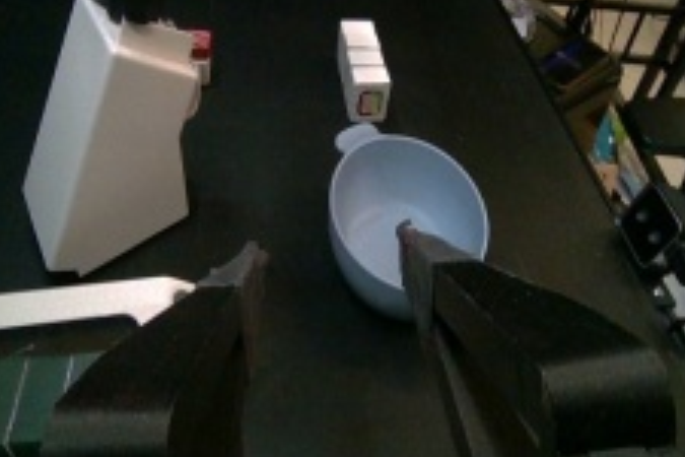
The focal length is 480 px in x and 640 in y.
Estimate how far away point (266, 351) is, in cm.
35.2
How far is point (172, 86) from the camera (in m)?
0.339
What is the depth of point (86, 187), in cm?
33.6
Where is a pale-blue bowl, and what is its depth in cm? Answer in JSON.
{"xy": [394, 172], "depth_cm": 42.3}
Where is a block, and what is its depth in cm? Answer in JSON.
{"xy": [105, 111], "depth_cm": 31.7}
